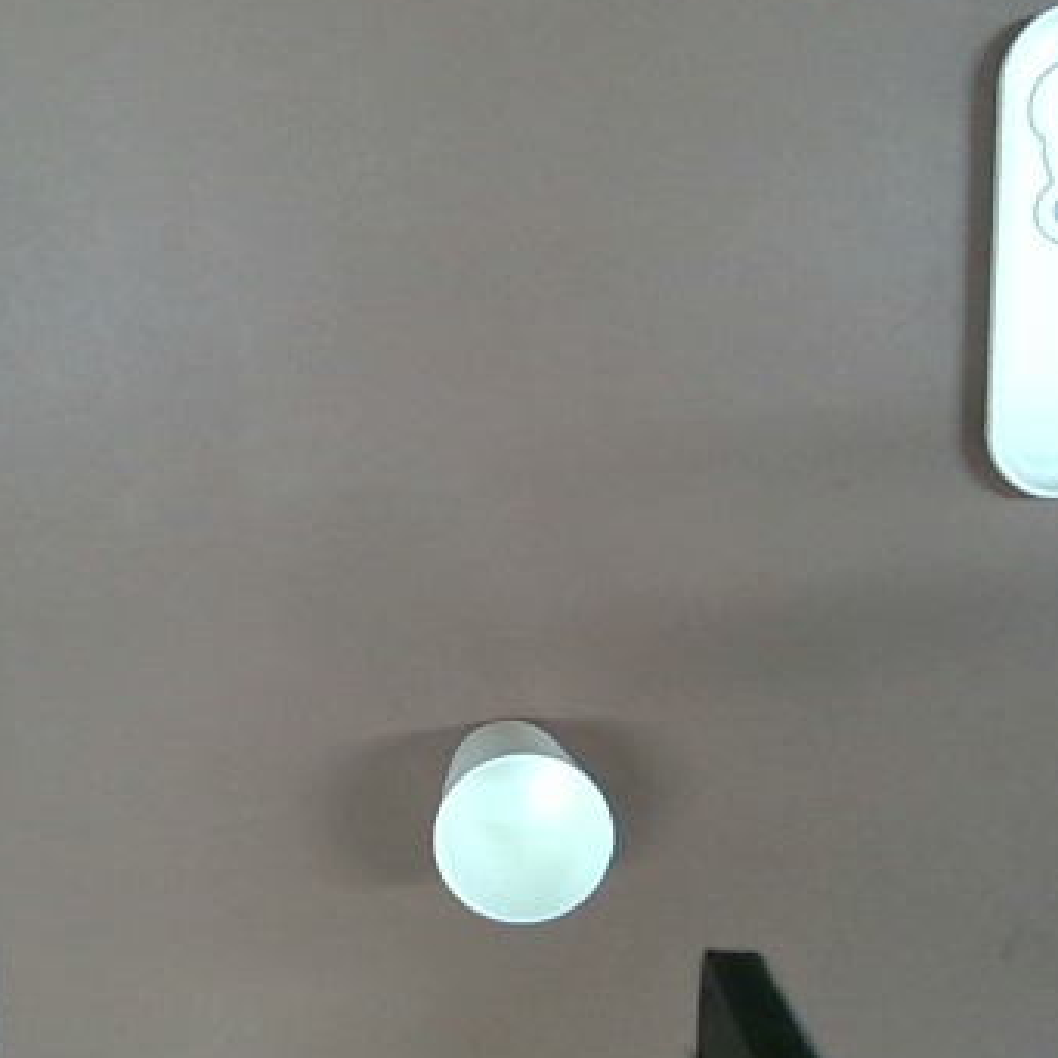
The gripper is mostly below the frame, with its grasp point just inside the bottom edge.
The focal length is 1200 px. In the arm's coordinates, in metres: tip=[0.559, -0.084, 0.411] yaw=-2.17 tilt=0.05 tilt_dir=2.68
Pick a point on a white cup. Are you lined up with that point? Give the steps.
White cup: at (524, 833)
Going straight down, the gripper lands at: (395, 575)
Gap right in the image ≈ 0.054 m
Gap up in the image ≈ -0.099 m
Image right, in the arm's axes = (cos(yaw), sin(yaw)) = (cos(-2.17), sin(-2.17)) = (-0.564, -0.826)
Image up, in the arm's axes = (-sin(yaw), cos(yaw)) = (0.826, -0.564)
Move = gap right × image right + gap up × image up = 0.054 × (-0.564, -0.826) + (-0.099) × (0.826, -0.564) = (-0.112, 0.011) m
Goal = tip + move = (0.559, -0.084) + (-0.112, 0.011) = (0.447, -0.073) m
Distance to move = √((-0.112)² + 0.011²) = 0.113 m
Lined up (within 0.02 m)? 0.113 ≥ 0.02, so no
